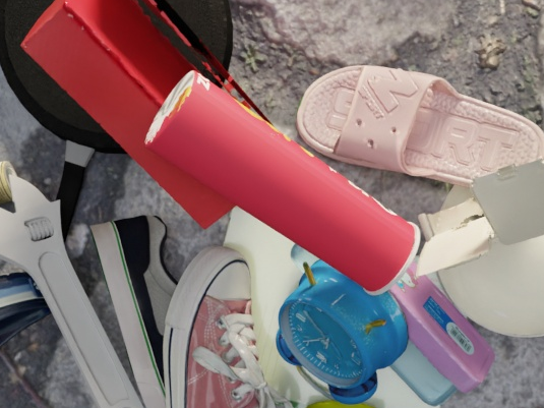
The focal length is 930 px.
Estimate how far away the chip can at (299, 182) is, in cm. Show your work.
Opposite edges: (163, 102), (407, 269)
True size across the line of sight ≈ 23.2 cm
Size in the image = √((407 − 163)² + (269 − 102)²) = 296 px
Distance = focal length × true size ÷ size in the image = 930 × 23.2 ÷ 296 = 72.9 cm
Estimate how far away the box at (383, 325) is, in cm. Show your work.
Opposite edges: (279, 316), (493, 356)
True size across the line of sight ≈ 20.6 cm
Size in the image = √((493 − 279)² + (356 − 316)²) = 218 px
Distance = focal length × true size ÷ size in the image = 930 × 20.6 ÷ 218 = 87.9 cm
